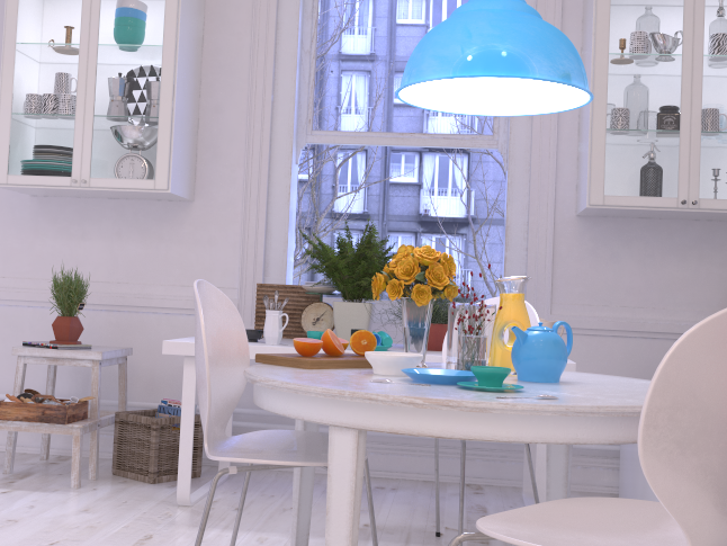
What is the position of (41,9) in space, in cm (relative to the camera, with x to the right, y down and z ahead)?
(-146, -119, 445)

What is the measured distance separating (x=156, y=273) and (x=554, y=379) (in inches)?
108

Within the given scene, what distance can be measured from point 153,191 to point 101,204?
0.54 meters

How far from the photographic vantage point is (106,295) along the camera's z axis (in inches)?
188

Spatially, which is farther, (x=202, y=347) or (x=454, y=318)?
(x=454, y=318)

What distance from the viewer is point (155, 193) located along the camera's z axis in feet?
14.5

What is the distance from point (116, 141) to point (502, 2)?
2.21 m

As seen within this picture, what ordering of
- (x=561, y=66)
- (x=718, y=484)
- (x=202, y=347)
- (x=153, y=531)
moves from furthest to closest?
(x=153, y=531) → (x=561, y=66) → (x=202, y=347) → (x=718, y=484)

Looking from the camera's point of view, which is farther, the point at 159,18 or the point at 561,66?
the point at 159,18

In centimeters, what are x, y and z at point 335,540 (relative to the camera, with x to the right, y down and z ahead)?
(-6, 55, 206)

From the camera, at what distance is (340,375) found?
2391mm

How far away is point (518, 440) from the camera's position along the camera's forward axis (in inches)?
76.9

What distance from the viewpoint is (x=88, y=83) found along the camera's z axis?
4.42 metres

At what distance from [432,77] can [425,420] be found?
109 centimetres

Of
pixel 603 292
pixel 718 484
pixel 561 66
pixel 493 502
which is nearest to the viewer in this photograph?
pixel 718 484

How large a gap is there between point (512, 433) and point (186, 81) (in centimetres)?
305

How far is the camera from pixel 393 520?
146 inches

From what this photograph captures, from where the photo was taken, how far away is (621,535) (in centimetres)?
176

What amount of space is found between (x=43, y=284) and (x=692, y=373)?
389 centimetres

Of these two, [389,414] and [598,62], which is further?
[598,62]

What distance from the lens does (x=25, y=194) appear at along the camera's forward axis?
15.9ft

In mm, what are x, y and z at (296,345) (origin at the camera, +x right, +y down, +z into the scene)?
(-177, 190, 2637)

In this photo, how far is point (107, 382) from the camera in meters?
4.78
